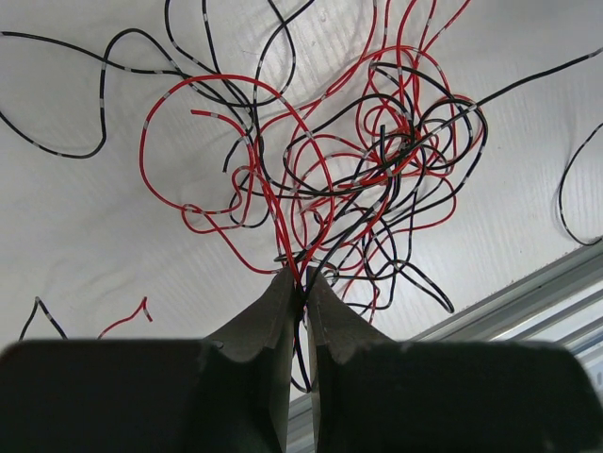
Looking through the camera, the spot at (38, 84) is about 15.9 cm away.
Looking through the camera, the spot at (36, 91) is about 16.0 cm away.
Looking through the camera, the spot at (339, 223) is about 21.4 cm away.
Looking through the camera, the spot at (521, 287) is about 27.0 cm away.
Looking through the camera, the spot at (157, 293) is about 20.9 cm away.
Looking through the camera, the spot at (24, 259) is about 18.6 cm away.
